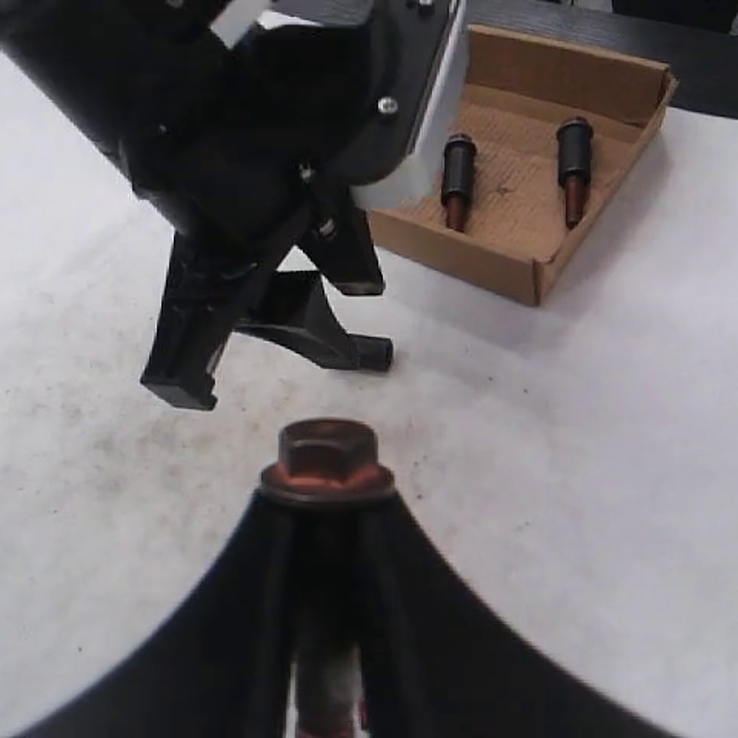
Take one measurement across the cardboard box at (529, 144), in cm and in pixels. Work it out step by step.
True span ~ 15.7 cm
Opposite edges: (457, 278), (582, 46)
Span in the image = sqrt((582 - 457)**2 + (278 - 46)**2) = 264 px
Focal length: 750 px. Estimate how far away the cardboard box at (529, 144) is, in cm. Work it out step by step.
Distance = focal length * true span / span in the image = 750 * 15.7 / 264 = 44.6 cm
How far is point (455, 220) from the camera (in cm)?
43.0
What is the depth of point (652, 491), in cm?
33.3
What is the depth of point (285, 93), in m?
0.230
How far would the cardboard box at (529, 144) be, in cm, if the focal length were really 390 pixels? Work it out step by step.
Distance = focal length * true span / span in the image = 390 * 15.7 / 264 = 23.2 cm
